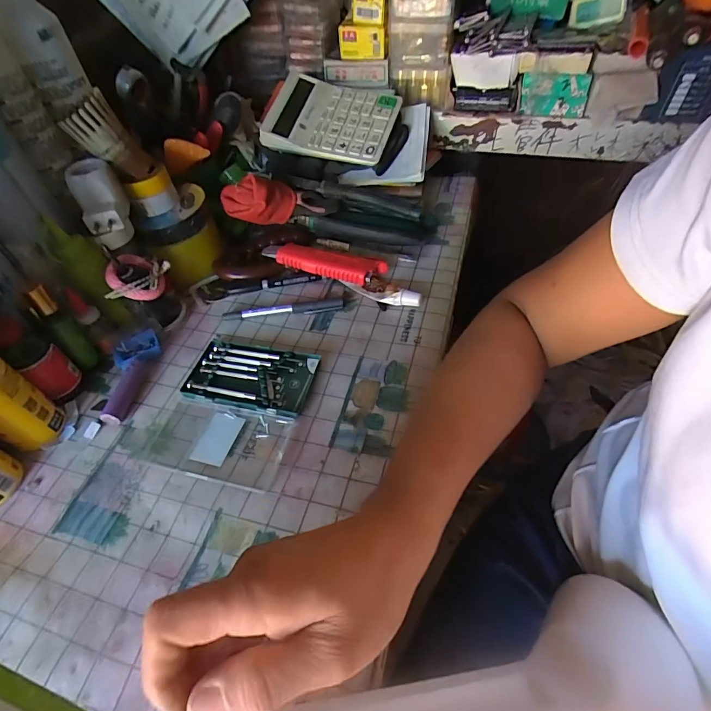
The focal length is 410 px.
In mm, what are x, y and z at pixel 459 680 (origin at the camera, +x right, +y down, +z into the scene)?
(66, 206, 257)

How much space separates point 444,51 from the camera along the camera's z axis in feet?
1.845

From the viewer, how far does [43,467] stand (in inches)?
13.87

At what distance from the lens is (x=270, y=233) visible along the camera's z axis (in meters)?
0.547

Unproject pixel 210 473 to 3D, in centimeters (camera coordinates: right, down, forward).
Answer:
(-12.0, 9.8, 33.6)

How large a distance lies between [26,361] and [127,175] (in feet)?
0.683

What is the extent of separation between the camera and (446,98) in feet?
1.910

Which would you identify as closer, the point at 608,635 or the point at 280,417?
the point at 608,635

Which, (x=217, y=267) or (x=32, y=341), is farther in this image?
(x=217, y=267)

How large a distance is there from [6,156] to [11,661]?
1.277 feet

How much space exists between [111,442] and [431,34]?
613 mm

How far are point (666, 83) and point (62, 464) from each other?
0.762m

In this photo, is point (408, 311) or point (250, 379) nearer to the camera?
point (250, 379)

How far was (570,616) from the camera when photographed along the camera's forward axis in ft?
0.958

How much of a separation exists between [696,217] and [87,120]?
476 mm

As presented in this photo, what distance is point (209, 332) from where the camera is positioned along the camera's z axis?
0.448 metres

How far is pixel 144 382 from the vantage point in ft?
1.325

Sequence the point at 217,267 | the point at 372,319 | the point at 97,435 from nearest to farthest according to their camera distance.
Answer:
the point at 97,435
the point at 372,319
the point at 217,267

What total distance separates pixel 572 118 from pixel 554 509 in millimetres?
494

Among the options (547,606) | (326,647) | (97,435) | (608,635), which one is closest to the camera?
(326,647)

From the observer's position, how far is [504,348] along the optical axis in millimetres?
320

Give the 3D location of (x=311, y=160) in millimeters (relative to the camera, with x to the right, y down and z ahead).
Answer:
(-60, -264, 551)

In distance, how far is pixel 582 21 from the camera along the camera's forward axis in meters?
0.564
